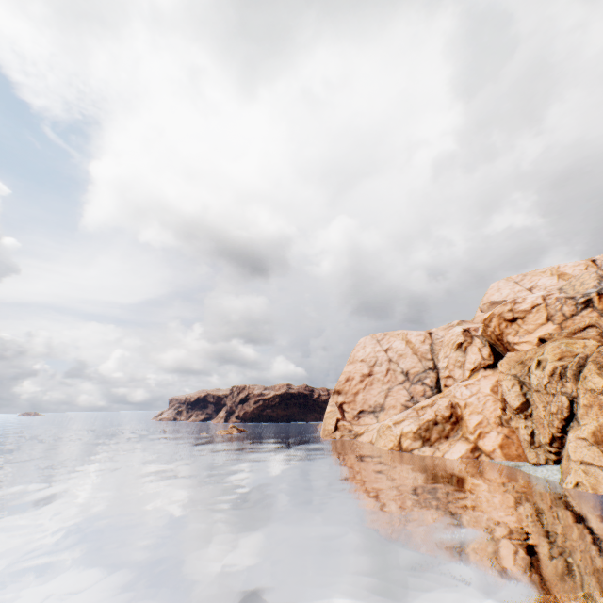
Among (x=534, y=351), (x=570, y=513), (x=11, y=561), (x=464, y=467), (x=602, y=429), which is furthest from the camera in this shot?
(x=534, y=351)

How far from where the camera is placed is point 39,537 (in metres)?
18.7

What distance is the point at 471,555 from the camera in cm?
1599

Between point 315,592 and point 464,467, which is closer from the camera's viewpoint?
point 315,592

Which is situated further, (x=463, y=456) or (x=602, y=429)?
(x=463, y=456)

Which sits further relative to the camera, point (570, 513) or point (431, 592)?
point (570, 513)

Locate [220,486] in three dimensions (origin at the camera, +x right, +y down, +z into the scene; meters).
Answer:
(-8.01, 18.19, 29.62)

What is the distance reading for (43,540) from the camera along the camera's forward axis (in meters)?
18.3

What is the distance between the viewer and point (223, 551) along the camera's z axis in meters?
16.7

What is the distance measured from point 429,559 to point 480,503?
1168 cm

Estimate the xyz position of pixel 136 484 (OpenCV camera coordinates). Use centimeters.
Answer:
(-1686, 1868, 3073)

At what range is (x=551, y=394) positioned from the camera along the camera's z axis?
34438mm

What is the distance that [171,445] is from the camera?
6003 cm

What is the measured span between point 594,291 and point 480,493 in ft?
137

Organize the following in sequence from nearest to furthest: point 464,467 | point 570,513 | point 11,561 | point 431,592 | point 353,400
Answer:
point 431,592 → point 11,561 → point 570,513 → point 464,467 → point 353,400

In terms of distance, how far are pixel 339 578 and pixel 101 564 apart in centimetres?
1211

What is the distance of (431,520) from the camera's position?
2067 cm

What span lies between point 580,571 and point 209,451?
48.7 m

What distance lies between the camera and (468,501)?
80.5 feet

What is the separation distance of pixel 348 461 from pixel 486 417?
22.5 meters

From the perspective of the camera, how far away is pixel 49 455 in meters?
49.3

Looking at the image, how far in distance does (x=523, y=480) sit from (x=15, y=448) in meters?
83.5

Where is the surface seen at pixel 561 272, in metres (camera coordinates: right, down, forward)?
(60.80, -6.73, 70.62)
